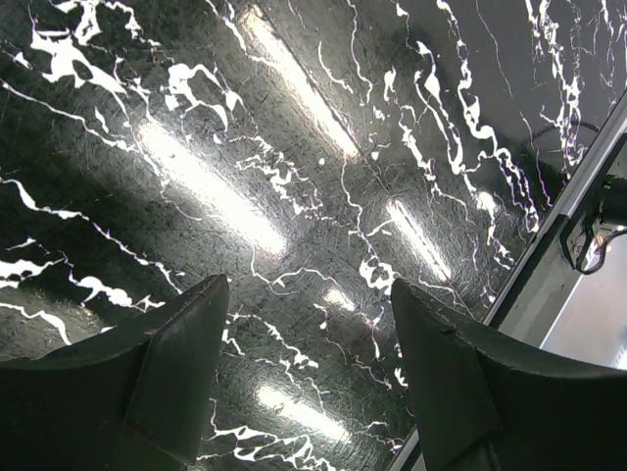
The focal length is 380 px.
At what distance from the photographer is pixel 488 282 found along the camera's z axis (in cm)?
42.4

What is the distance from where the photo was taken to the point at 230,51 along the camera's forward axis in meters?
0.214

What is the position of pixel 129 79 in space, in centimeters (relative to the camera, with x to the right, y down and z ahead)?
(-9.3, -8.0, 19.0)

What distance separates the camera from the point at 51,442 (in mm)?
56

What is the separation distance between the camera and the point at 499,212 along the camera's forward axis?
1.330 ft

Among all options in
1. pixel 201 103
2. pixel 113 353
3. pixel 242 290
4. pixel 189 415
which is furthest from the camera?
pixel 242 290

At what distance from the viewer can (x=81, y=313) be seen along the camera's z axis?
201 millimetres

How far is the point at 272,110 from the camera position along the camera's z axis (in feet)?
0.774

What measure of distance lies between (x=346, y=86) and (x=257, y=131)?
75mm

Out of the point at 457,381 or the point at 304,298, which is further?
the point at 304,298

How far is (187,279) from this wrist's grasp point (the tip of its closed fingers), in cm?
11.0

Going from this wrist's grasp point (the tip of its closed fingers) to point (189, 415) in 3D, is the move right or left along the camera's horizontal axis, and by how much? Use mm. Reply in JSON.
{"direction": "left", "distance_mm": 33}

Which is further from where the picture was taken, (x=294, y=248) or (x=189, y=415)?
(x=294, y=248)

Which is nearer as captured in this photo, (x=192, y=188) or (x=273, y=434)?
(x=192, y=188)

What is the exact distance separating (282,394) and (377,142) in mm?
206

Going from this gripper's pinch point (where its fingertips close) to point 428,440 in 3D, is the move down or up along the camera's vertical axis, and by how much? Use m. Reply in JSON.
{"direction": "down", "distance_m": 0.035}

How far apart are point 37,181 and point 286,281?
0.155 metres

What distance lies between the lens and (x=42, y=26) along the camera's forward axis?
167 mm

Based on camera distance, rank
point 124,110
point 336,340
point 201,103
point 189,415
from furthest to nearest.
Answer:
point 336,340
point 201,103
point 124,110
point 189,415

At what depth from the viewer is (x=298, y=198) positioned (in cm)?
26.1

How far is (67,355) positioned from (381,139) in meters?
0.258

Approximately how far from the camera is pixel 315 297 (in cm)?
28.9

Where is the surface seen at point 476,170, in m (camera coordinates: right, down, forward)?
(0.155, -0.066, 0.365)

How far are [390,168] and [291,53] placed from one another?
0.382 ft

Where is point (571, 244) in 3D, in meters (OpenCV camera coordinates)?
(0.343, 0.008, 0.504)

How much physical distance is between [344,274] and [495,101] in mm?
224

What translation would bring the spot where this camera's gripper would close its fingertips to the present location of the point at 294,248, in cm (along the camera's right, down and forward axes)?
(-1.2, -1.3, 12.0)
